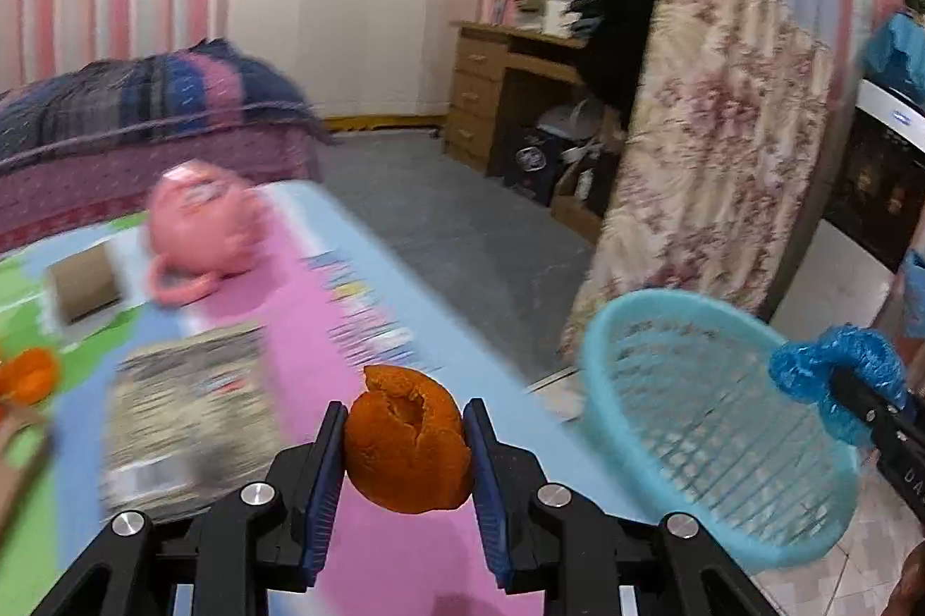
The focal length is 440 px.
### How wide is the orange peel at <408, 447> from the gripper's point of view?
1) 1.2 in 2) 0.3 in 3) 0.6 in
1

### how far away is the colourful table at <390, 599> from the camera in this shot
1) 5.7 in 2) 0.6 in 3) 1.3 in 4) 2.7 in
1

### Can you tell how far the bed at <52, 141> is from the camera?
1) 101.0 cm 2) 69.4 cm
2

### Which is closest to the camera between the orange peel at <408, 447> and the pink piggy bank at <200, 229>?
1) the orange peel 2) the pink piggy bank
1

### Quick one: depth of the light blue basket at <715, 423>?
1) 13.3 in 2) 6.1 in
1

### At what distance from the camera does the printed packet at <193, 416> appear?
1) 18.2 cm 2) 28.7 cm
1

